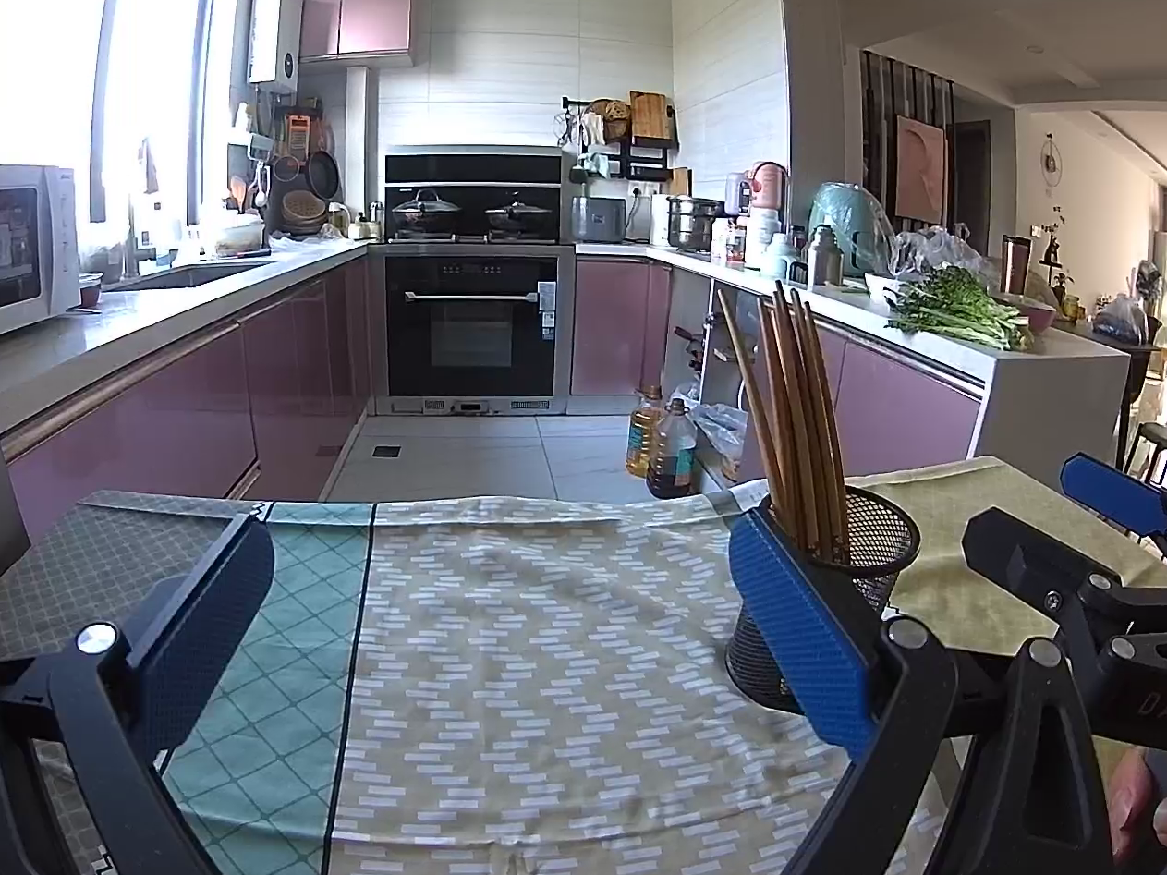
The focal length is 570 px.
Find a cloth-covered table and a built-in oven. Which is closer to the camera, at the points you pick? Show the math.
Cloth-covered table: at (496, 683), depth: about 25.8 cm
Built-in oven: at (470, 332), depth: about 245.1 cm
Comparison: 25.8 < 245.1
Answer: cloth-covered table
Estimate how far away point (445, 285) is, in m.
2.39
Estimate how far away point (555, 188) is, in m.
2.66
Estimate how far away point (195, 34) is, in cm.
182.1
